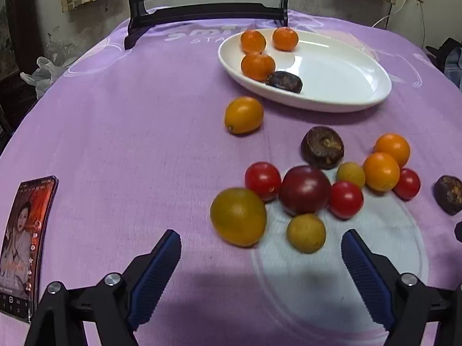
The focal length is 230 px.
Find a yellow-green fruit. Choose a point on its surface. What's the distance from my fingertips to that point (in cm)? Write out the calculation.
Where the fingertips would meet: at (260, 232), depth ≈ 13.1 cm
Yellow-green fruit: at (238, 216), depth ≈ 14.3 cm
Forward = object depth − fingertip depth = 14.3 − 13.1 = 1.2 cm
Right of the fingertips ≈ -1.4 cm
Down from the fingertips ≈ -0.7 cm
Total distance = √(forward² + right² + down²) = √(1.2² + (-1.4)² + (-0.7)²) = 2.0 cm
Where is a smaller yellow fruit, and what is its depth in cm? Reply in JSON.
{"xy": [306, 232], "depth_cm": 14.8}
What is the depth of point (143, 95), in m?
0.26
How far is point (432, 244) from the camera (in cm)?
16.5
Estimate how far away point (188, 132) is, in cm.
22.8
